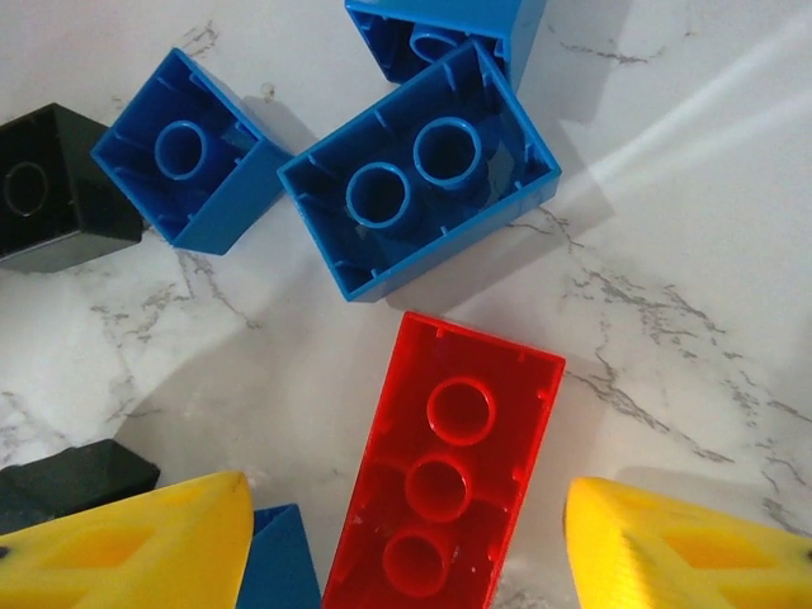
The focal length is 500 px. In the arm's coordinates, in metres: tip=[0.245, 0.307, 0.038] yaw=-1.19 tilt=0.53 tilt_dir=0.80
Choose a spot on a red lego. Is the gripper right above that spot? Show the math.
Red lego: pixel (470, 396)
Going straight down, the gripper lands at: (414, 493)
Offset right in the image ~ 0.011 m
Offset up in the image ~ 0.019 m
Image right, in the arm's axes = (cos(yaw), sin(yaw)) = (cos(-1.19), sin(-1.19)) = (0.372, -0.928)
Image up, in the arm's axes = (-sin(yaw), cos(yaw)) = (0.928, 0.372)
Move = offset right * image right + offset up * image up = 0.011 * (0.372, -0.928) + 0.019 * (0.928, 0.372) = (0.022, -0.003) m
Goal = tip + move = (0.245, 0.307) + (0.022, -0.003) = (0.267, 0.304) m
Length of the move = sqrt(0.022**2 + (-0.003)**2) = 0.022 m
Lined up (within 0.02 m)? 0.022 >= 0.02, so no
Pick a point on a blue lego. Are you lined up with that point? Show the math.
Blue lego: pixel (447, 159)
Going straight down, the gripper lands at: (414, 493)
Offset right in the image ~ 0.006 m
Offset up in the image ~ 0.068 m
Image right, in the arm's axes = (cos(yaw), sin(yaw)) = (cos(-1.19), sin(-1.19)) = (0.372, -0.928)
Image up, in the arm's axes = (-sin(yaw), cos(yaw)) = (0.928, 0.372)
Move = offset right * image right + offset up * image up = 0.006 * (0.372, -0.928) + 0.068 * (0.928, 0.372) = (0.065, 0.020) m
Goal = tip + move = (0.245, 0.307) + (0.065, 0.020) = (0.310, 0.327) m
Length of the move = sqrt(0.065**2 + 0.020**2) = 0.068 m
Lined up (within 0.02 m)? 0.068 >= 0.02, so no
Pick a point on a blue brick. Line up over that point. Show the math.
Blue brick: pixel (390, 37)
Going straight down, the gripper lands at: (414, 493)
Offset right in the image ~ -0.006 m
Offset up in the image ~ 0.095 m
Image right, in the arm's axes = (cos(yaw), sin(yaw)) = (cos(-1.19), sin(-1.19)) = (0.372, -0.928)
Image up, in the arm's axes = (-sin(yaw), cos(yaw)) = (0.928, 0.372)
Move = offset right * image right + offset up * image up = -0.006 * (0.372, -0.928) + 0.095 * (0.928, 0.372) = (0.086, 0.041) m
Goal = tip + move = (0.245, 0.307) + (0.086, 0.041) = (0.331, 0.348) m
Length of the move = sqrt(0.086**2 + 0.041**2) = 0.095 m
Lined up to begin with (within 0.02 m)? 0.095 >= 0.02, so no
